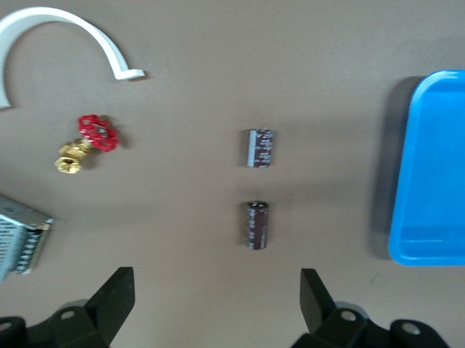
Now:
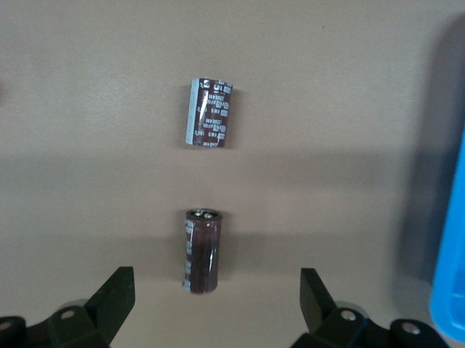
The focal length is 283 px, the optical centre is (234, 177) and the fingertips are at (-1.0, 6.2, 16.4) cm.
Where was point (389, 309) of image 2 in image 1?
[367, 252]
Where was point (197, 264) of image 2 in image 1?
[257, 233]
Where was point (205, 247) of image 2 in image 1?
[260, 223]
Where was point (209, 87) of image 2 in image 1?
[262, 135]
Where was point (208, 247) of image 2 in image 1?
[262, 223]
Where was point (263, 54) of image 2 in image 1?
[288, 109]
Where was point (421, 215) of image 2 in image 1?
[383, 194]
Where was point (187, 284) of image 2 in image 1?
[251, 245]
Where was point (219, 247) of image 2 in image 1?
[267, 222]
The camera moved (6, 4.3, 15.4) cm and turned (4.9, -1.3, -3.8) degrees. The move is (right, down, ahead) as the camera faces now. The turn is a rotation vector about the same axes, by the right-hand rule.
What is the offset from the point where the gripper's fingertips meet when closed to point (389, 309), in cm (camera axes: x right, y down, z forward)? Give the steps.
In image 1: (367, 252)
Lens distortion: small
With the camera's turn undone = (367, 252) rotated by (-4.9, 1.3, 3.8) degrees = (373, 289)
Shift in y = 289 − 309 = -20 px
Pixels from centre = 289 − 177 = 112 px
Depth = (focal length × move down − pixels from centre × move ahead) ÷ shift = (283 × 4.3 − 112 × 15.4) ÷ (-20) = (1216.9 − 1724.8) ÷ (-20) = -507.9 ÷ (-20) = 25.4 cm
Right of the camera ≈ 14.1 cm
Down from the camera ≈ 12.1 cm
Offset = (right, down, depth) − fingertips = (14.1, 12.1, 25.4) − (-1.0, 6.2, 16.4) = (15.1, 5.9, 9.0) cm
Between the fingers? no
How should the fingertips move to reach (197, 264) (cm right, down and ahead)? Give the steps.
In image 1: (257, 233)
Lens distortion: small
With the camera's turn undone = (257, 233) rotated by (-4.9, 1.3, 3.8) degrees = (259, 260)
Shift in x = 259 − 197 = 62 px
Pixels from centre = 259 − 234 = 25 px
Depth = (focal length × move right − pixels from centre × move ahead) ÷ shift = (283 × 6 − 25 × 15.4) ÷ 62 = (1698 − 385) ÷ 62 = 1313 ÷ 62 = 21.2 cm
Right of the camera ≈ -2.8 cm
Down from the camera ≈ 6.7 cm
Offset = (right, down, depth) − fingertips = (-2.8, 6.7, 21.2) − (-1.0, 6.2, 16.4) = (-1.8, 0.5, 4.8) cm
Between the fingers? no
